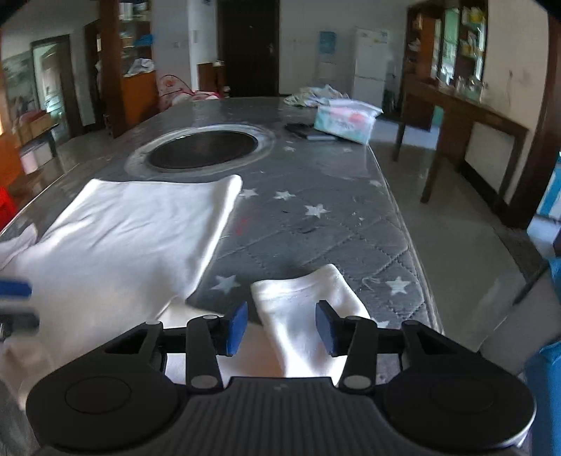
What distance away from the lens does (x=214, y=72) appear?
3.341 m

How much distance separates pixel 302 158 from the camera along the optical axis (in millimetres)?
441

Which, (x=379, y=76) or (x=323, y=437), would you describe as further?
(x=379, y=76)

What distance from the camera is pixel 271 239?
0.901 feet

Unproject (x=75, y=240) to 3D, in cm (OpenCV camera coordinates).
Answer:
(-26.4, -0.3, 25.9)

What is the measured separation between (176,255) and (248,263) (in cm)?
7.3

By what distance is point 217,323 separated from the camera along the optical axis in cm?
9.2

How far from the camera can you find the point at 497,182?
1.538 m

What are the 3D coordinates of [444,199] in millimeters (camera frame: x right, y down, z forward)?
(1249, -327, 1682)

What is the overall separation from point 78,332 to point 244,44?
4785 mm

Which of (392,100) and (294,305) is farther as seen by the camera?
(392,100)

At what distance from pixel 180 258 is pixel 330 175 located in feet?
0.866

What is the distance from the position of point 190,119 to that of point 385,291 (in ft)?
2.408

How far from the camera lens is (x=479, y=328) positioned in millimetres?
872

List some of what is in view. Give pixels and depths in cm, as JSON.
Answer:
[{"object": "sleeve", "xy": [309, 298], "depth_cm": 18.8}]

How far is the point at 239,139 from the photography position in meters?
0.531

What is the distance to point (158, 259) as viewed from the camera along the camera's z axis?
24.2 centimetres
